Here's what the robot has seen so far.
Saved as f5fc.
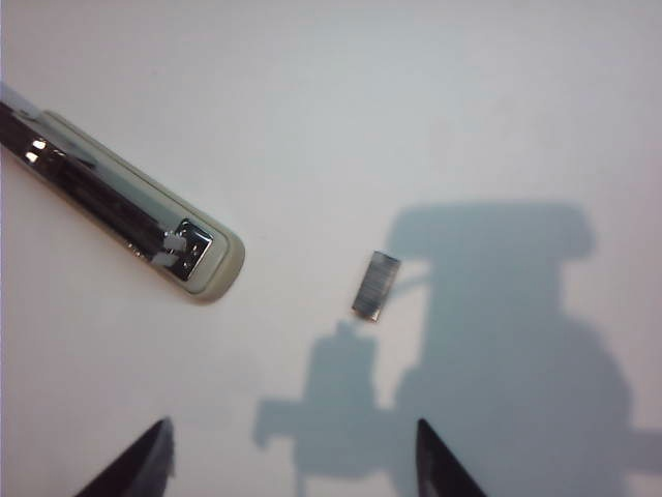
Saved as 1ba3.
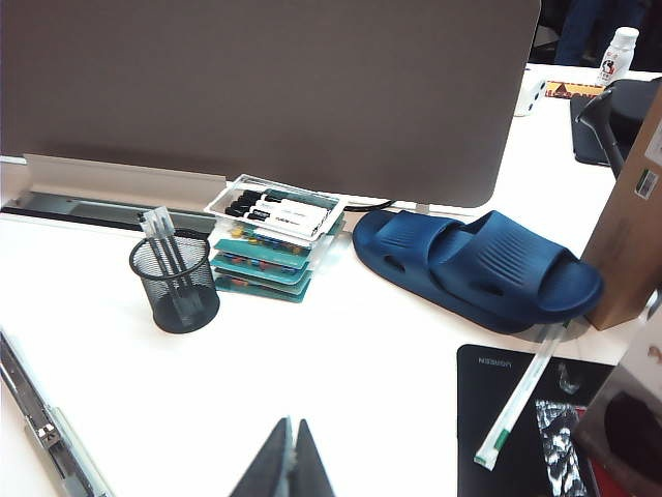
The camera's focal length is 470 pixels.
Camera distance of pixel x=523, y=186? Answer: 824 mm.
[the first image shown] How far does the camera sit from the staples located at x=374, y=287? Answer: 217 mm.
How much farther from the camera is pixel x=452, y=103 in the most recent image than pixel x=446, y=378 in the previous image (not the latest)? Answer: 440 mm.
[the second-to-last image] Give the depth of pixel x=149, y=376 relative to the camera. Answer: 243 mm.
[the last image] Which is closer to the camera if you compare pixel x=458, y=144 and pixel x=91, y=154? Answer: Pixel x=458, y=144.
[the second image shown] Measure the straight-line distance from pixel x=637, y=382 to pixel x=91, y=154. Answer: 861 mm.
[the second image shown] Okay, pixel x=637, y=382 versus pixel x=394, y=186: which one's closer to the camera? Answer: Pixel x=637, y=382.
